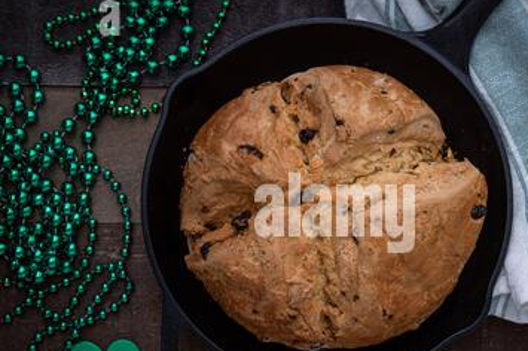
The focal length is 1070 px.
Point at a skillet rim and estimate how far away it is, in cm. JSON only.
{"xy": [339, 23], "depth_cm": 72.6}
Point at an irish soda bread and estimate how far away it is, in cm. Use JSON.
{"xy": [327, 155], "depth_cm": 70.0}
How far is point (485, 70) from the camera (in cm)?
77.1
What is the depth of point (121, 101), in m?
0.795
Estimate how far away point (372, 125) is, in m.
0.701
